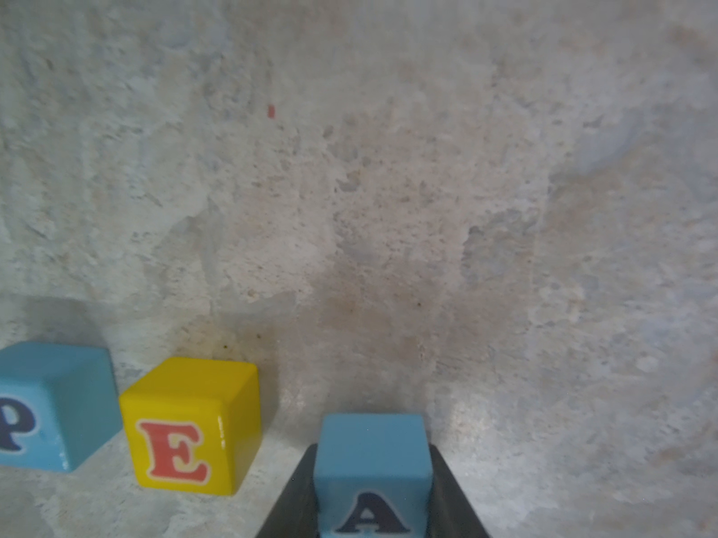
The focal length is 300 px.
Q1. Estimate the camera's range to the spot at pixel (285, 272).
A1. Approximately 8.3 centimeters.

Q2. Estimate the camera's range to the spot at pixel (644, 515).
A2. Approximately 8.8 centimeters.

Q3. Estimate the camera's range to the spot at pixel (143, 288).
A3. Approximately 8.9 centimeters.

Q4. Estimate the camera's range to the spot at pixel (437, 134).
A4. Approximately 7.1 centimeters.

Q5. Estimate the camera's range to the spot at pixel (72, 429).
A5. Approximately 8.5 centimeters.

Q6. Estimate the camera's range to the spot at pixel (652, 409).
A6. Approximately 8.0 centimeters.

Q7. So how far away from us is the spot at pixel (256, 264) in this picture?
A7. The spot at pixel (256, 264) sits about 8.4 centimeters away.

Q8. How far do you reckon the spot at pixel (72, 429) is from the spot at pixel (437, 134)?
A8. Around 12.2 centimeters, point to point.

